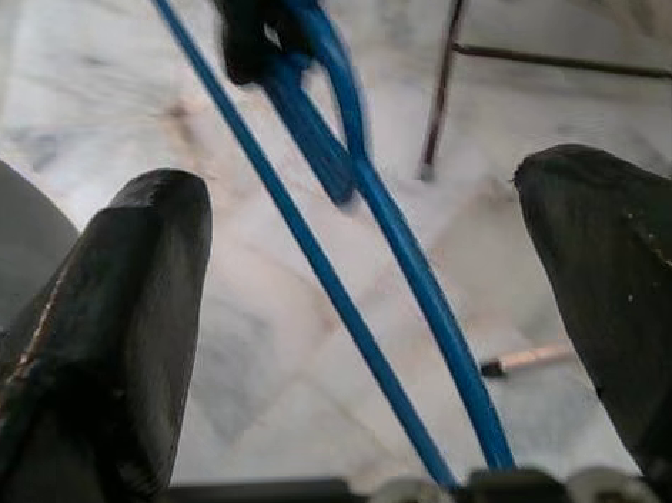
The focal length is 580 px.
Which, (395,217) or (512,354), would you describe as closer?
(395,217)

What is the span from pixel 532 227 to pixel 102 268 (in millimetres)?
71

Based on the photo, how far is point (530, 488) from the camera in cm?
5.5

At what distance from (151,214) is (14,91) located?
44.60 inches

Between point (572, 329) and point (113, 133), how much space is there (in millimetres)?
1029

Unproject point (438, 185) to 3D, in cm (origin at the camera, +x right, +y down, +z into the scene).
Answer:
(18.2, -11.7, 100.9)

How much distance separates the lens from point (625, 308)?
71 mm

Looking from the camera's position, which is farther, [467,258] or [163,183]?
[467,258]

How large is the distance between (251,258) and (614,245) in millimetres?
864

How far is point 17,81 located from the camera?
1028 mm

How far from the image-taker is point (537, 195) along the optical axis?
0.310 ft

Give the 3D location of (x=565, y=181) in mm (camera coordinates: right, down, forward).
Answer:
(34, -10, 85)

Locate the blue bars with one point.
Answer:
(417, 282)

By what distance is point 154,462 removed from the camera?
7.1cm

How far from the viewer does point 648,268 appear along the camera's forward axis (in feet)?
0.217

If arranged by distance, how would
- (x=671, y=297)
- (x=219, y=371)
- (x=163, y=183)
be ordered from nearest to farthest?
1. (x=671, y=297)
2. (x=163, y=183)
3. (x=219, y=371)

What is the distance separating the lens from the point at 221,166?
0.991m

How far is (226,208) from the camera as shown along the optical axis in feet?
3.124
